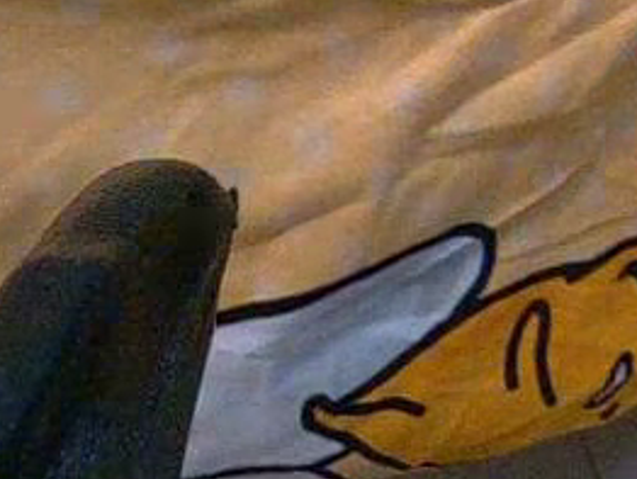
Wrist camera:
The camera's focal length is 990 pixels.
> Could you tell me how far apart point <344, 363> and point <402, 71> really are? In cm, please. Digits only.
10.8
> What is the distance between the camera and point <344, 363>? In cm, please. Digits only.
34.2
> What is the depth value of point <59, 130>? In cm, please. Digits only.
27.8
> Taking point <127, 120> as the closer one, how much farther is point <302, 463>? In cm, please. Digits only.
9.0
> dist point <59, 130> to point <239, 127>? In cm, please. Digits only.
4.8
